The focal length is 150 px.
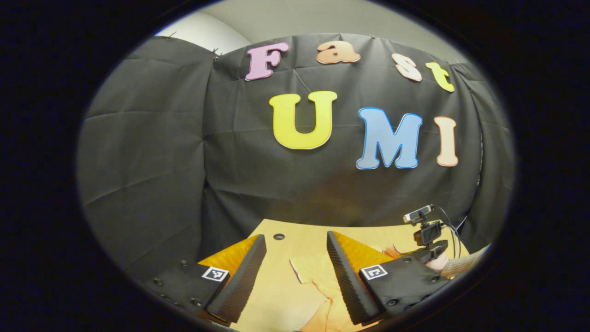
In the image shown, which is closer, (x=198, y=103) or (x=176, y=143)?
(x=176, y=143)

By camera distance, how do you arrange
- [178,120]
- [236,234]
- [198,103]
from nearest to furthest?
[178,120], [198,103], [236,234]

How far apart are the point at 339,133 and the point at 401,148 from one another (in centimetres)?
36.1

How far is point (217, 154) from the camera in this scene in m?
0.894

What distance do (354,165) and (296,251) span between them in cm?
55.4

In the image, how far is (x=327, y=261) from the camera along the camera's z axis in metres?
0.504

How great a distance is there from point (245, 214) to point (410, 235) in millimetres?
1057

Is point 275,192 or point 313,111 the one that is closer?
point 313,111

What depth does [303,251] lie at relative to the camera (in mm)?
579

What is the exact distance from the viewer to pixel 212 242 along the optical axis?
893 mm

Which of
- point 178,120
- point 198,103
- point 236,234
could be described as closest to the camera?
point 178,120

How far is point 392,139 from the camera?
634 millimetres

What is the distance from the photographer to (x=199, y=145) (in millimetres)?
869

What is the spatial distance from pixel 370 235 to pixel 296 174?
0.574m

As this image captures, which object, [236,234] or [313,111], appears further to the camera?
[236,234]

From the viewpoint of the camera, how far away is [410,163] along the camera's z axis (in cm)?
62.6

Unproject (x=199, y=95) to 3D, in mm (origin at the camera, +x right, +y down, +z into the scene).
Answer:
(-700, -615, 789)

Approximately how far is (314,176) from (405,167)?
518 mm

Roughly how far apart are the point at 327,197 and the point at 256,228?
1.474 feet

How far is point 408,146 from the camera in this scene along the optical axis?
2.018ft

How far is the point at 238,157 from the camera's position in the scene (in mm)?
864

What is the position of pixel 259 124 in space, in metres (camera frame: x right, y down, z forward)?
(-0.209, -0.300, 0.810)

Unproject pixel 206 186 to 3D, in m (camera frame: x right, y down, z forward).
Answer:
(-0.664, 0.142, 0.956)
